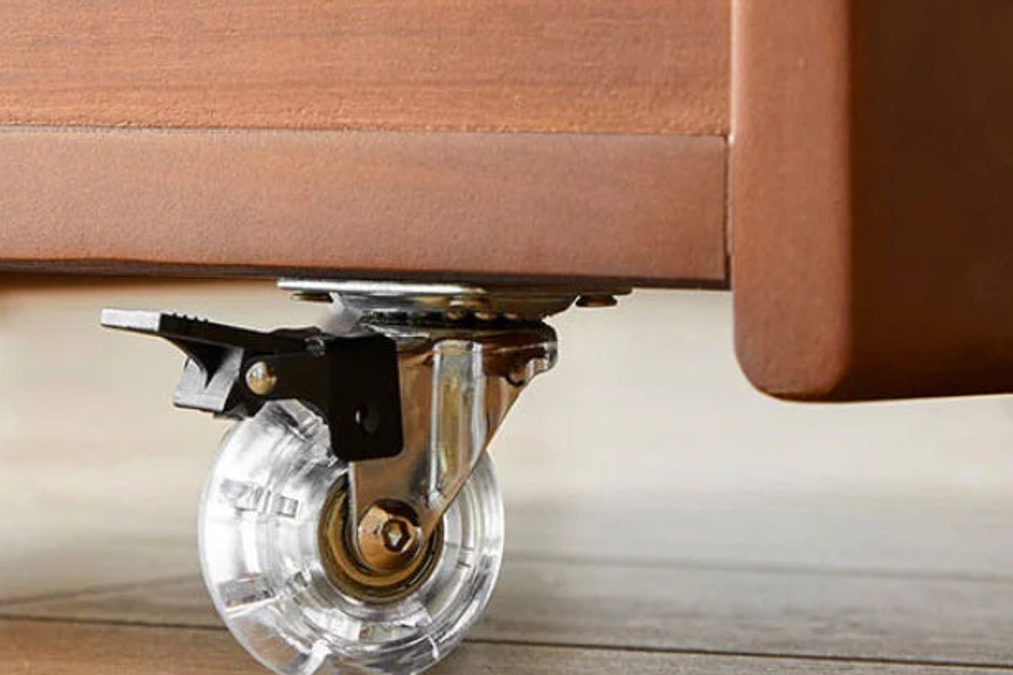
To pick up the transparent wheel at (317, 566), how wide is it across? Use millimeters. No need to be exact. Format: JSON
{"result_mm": 48}
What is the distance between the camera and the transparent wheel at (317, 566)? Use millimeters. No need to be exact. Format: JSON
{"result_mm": 596}
